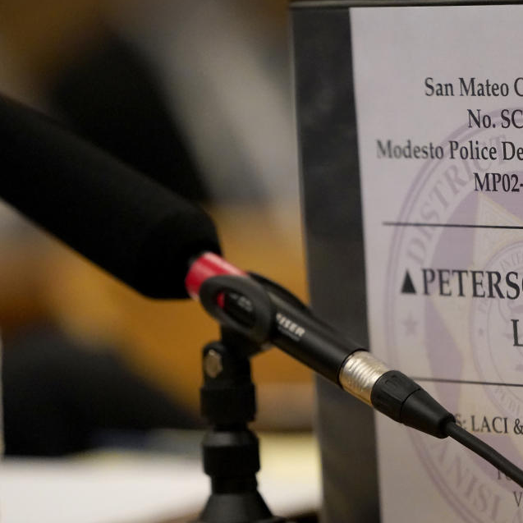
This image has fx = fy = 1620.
> How long is the red band on microphone near <208, 272> at its longest point? Answer in inches.
Approx. 0.8 inches
> What's the z-distance of the microphone near <311, 341> from the camera? Answer in inches.
Approx. 24.8 inches
